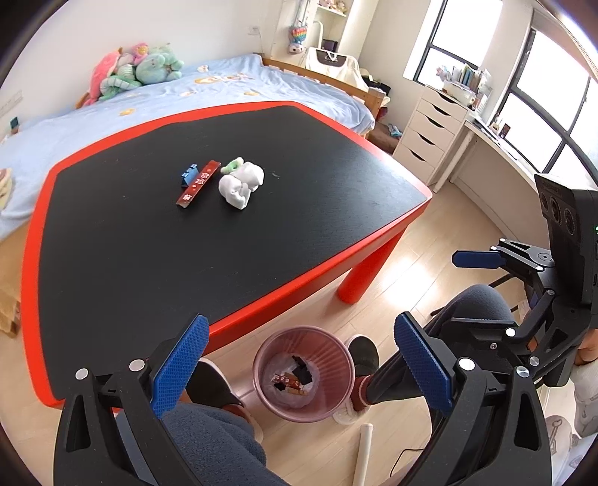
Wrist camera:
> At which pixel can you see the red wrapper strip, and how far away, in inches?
(198, 183), 10.6 inches
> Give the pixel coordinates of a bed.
(187, 97)
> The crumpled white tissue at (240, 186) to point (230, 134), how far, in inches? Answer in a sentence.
It's about 8.6 inches.
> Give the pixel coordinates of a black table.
(131, 239)
